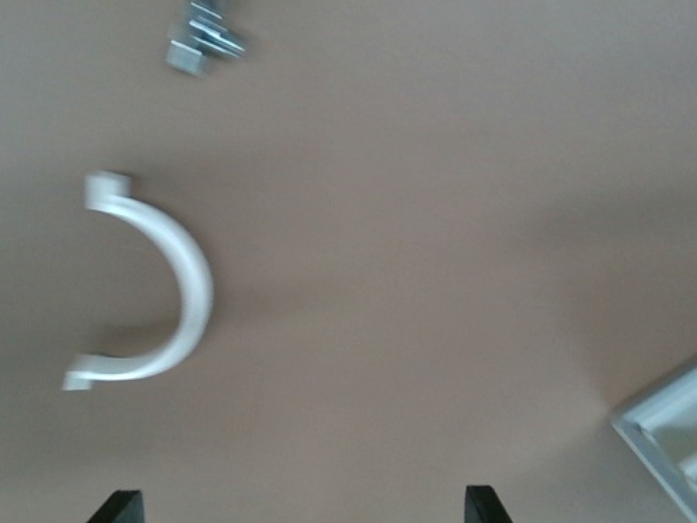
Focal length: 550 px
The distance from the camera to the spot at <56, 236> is 17.3 inches.
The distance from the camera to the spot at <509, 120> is 16.9 inches.
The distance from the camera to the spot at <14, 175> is 16.6 inches.
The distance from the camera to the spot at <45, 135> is 16.2 inches.
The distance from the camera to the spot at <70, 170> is 16.6 inches.
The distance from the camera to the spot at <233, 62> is 15.8 inches.
